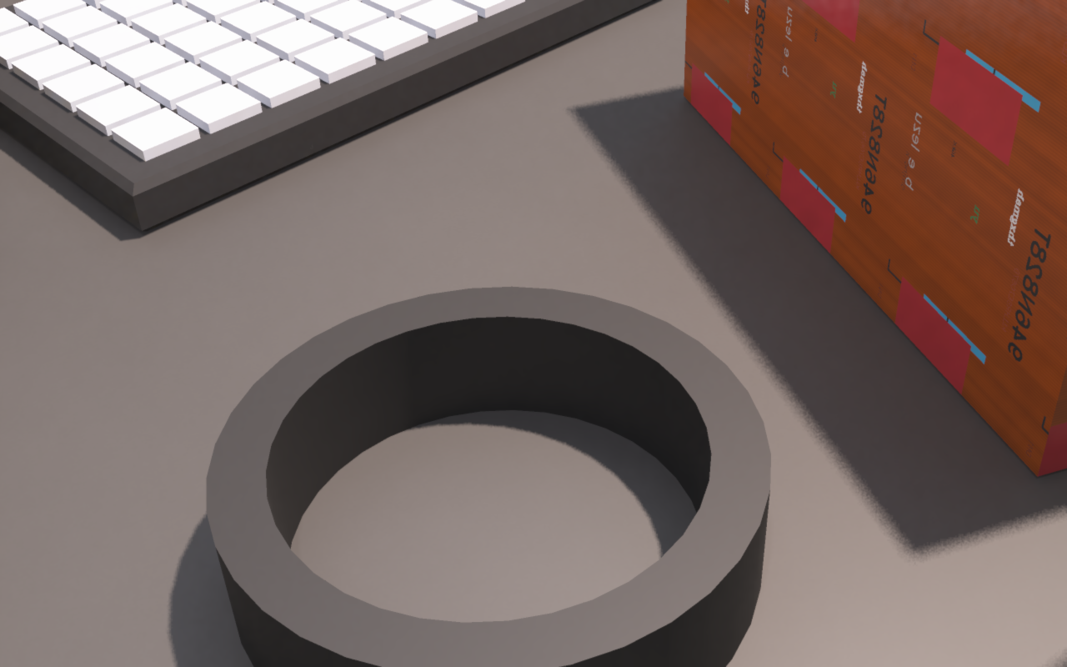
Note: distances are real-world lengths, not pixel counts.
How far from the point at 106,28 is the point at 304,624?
9.97 inches

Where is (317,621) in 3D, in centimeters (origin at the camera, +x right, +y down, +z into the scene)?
(-3.2, 4.3, 19.8)

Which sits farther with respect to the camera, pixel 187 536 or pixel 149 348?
pixel 149 348

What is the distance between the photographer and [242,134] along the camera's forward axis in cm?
34.1

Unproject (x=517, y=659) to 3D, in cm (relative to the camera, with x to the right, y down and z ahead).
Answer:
(-0.2, 4.7, 19.1)

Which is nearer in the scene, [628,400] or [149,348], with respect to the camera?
[628,400]

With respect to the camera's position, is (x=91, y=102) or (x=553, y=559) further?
(x=91, y=102)

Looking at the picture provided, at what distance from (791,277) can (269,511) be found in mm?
142

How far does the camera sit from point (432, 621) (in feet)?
0.648

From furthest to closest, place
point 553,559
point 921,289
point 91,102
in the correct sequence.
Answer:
point 91,102 > point 921,289 > point 553,559

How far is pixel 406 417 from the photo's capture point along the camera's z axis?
0.874ft

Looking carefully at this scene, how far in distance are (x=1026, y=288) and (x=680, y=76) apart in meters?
0.169

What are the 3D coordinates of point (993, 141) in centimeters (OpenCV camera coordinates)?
(8.3, -3.5, 23.9)

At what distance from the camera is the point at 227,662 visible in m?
0.223

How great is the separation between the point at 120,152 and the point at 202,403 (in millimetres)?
91

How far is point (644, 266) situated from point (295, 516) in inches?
4.25

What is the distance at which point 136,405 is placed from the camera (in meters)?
0.278

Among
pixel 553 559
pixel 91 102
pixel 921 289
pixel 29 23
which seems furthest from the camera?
pixel 29 23

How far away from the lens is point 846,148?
0.292 meters

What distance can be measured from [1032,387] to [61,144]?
24.4 cm

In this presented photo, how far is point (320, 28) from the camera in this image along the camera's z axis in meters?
0.383

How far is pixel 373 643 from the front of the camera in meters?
0.195

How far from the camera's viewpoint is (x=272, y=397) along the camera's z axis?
9.47 inches
